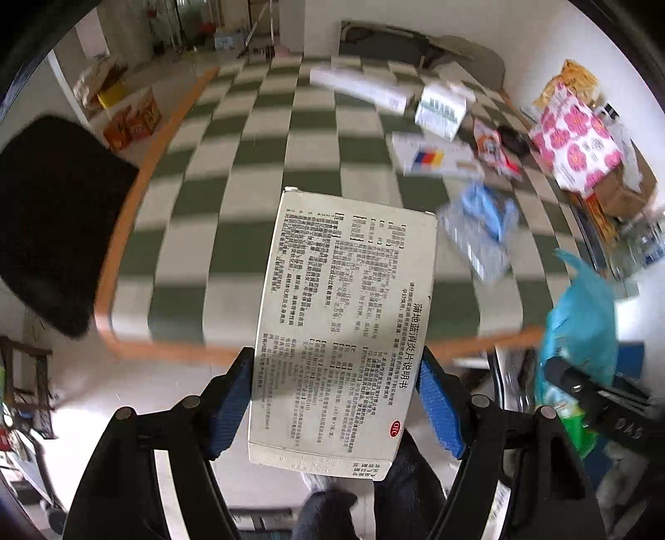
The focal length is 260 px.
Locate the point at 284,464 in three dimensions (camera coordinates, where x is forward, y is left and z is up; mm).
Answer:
(100, 24, -89)

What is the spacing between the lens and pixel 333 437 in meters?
0.101

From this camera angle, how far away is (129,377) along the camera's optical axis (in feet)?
2.811

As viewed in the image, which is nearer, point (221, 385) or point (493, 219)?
point (221, 385)

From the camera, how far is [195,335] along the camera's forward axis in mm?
251

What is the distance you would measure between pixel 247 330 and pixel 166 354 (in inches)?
4.50

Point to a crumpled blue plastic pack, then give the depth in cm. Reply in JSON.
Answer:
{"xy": [481, 229], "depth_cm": 30.6}

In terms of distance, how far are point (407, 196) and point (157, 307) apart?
1.129 ft

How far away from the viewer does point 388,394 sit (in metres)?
0.101

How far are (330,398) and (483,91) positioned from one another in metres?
0.766

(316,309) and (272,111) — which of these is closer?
(316,309)

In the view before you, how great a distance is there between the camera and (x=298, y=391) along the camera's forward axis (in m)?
0.103

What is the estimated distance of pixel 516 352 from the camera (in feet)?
1.811

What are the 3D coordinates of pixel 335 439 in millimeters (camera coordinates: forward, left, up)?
(101, -1, -72)

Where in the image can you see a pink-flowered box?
(574, 141)

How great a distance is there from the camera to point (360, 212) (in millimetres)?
109

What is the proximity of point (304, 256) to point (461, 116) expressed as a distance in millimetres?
425

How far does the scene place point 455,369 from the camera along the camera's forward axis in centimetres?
85.9

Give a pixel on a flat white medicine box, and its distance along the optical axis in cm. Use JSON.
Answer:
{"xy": [344, 325], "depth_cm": 10.4}

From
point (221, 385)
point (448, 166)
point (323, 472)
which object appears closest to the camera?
point (221, 385)
